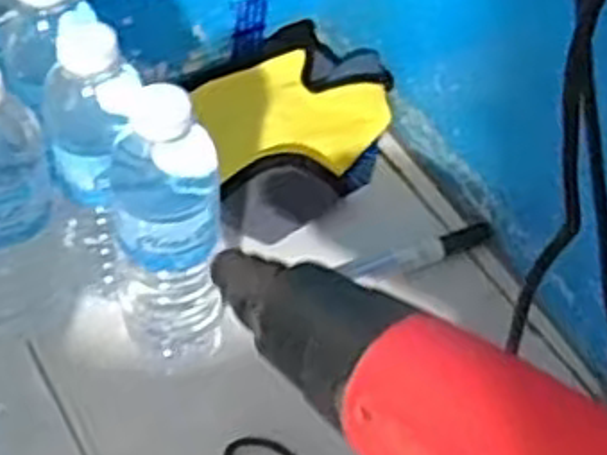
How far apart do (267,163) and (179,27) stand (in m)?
0.141

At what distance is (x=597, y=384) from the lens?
2.279ft

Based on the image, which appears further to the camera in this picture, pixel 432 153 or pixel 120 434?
pixel 432 153

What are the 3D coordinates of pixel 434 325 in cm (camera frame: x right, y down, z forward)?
(5.5, 4.1, 44.4)

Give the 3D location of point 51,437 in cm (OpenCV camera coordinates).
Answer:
(-15.1, 12.6, 64.6)

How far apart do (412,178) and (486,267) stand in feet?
0.311

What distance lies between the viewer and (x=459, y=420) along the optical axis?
0.408 m

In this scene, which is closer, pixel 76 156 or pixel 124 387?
pixel 76 156

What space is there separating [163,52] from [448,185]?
0.238 meters

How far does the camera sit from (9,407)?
2.143 ft

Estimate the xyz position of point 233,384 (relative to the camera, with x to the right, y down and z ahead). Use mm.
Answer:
(-43, 98, 669)

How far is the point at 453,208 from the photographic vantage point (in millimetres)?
775

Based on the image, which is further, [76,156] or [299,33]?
[299,33]

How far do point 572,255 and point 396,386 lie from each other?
30.3cm

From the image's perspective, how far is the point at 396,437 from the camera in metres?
0.417

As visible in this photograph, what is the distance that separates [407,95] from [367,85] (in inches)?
1.27

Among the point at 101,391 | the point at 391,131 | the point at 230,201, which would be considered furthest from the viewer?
the point at 391,131

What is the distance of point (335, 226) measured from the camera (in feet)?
2.486

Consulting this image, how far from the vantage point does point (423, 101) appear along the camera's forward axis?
76.6cm

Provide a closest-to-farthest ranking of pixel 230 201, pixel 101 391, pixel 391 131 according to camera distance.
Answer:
pixel 101 391
pixel 230 201
pixel 391 131

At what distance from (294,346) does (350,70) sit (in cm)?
34.2

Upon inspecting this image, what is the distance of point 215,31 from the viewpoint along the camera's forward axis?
813 millimetres

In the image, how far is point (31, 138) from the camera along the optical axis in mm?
594
